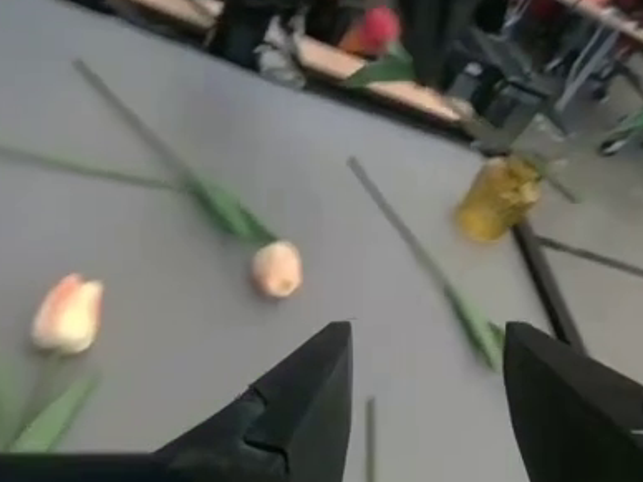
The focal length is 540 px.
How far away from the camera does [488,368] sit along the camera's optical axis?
0.46 meters

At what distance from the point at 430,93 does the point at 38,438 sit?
0.69 meters

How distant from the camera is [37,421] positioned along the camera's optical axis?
297 mm

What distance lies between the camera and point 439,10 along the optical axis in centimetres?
32.5

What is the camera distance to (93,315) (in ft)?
1.12

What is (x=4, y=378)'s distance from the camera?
31.4 centimetres

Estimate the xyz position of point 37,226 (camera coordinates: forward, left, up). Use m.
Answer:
(0.393, 0.197, 0.010)

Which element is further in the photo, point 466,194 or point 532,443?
point 466,194

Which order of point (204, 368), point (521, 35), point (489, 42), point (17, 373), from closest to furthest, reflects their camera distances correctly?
point (17, 373), point (204, 368), point (489, 42), point (521, 35)

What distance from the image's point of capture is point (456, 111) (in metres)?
0.81

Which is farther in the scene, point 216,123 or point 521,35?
point 521,35

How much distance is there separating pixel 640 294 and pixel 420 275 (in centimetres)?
239.3

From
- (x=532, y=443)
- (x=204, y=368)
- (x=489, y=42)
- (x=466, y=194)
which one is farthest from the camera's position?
(x=489, y=42)

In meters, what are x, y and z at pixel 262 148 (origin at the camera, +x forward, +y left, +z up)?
(0.558, 0.058, 0.095)

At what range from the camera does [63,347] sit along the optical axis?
1.070 ft

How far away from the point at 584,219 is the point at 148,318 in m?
2.79

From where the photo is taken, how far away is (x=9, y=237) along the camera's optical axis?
379 mm

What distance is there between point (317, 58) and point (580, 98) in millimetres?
3976

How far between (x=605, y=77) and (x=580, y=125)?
0.75 m

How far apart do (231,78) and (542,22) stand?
4.14 m

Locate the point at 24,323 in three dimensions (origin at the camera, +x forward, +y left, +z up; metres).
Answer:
(0.341, 0.179, -0.050)

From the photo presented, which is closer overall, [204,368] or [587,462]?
[587,462]

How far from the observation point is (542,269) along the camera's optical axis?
1.924 ft
